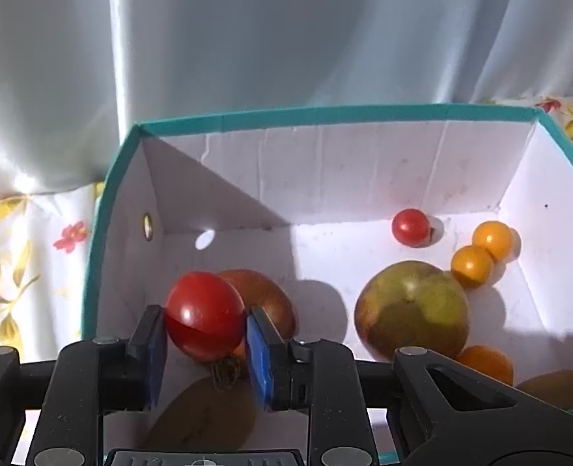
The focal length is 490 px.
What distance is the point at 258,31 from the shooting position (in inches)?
13.38

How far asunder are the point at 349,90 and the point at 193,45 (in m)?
0.156

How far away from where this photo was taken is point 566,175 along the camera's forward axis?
29.0 centimetres

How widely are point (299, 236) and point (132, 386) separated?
0.274 metres

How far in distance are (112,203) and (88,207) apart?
14.1cm

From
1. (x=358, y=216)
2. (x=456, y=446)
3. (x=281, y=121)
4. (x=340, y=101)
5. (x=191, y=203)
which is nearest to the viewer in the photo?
(x=456, y=446)

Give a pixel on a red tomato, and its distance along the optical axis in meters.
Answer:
(206, 315), 0.137 meters

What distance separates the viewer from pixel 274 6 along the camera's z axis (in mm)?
329

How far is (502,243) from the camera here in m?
0.339

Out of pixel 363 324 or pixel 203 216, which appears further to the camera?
pixel 203 216

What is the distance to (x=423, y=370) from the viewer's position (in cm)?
9.2

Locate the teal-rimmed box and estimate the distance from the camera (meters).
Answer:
(558, 138), 0.295 meters

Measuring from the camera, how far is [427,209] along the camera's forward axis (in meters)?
0.378

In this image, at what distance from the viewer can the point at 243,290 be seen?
0.889 feet

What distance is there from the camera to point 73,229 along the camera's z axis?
36.2cm

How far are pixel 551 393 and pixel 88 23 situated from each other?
0.378 m

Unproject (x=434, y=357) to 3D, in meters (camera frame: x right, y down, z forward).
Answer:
(0.032, 0.026, 0.098)

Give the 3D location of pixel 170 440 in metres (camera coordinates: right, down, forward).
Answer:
(-0.056, 0.108, 0.230)

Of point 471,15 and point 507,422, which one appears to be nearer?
point 507,422

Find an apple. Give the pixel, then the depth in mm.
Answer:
(412, 308), 266 mm
